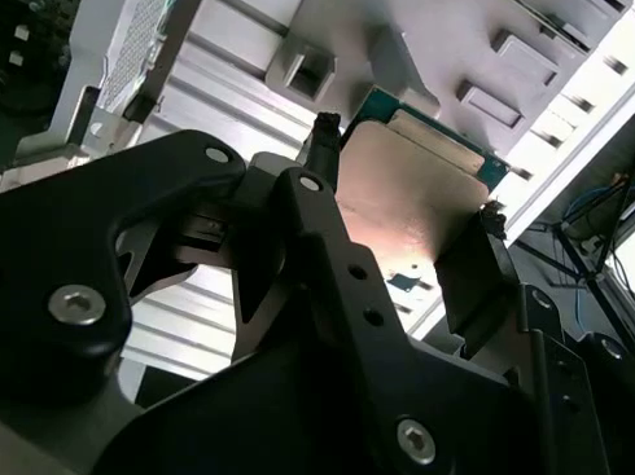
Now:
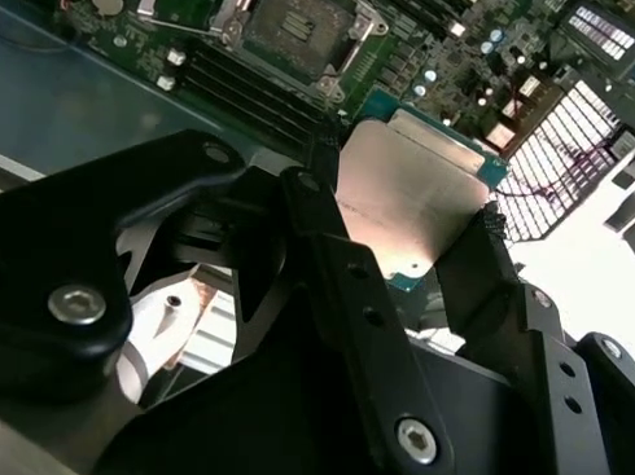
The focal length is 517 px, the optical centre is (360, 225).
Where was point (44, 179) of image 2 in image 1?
on the gripper
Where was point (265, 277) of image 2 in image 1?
on the gripper
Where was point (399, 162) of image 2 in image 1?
moved
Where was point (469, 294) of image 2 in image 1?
on the gripper
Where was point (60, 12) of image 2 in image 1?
out of view
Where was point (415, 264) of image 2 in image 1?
moved
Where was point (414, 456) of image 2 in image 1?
on the gripper
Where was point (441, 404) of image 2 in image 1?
on the gripper
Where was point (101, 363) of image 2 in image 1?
on the gripper
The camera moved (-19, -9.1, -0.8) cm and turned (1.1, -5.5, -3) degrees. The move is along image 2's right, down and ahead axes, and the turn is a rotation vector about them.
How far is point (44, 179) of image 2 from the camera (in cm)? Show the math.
Same point in image 1: it moves with the camera, so can't triangulate
Estimated depth ≈ 7.8 cm
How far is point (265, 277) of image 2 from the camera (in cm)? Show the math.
Same point in image 1: it moves with the camera, so can't triangulate
Estimated depth ≈ 10.4 cm
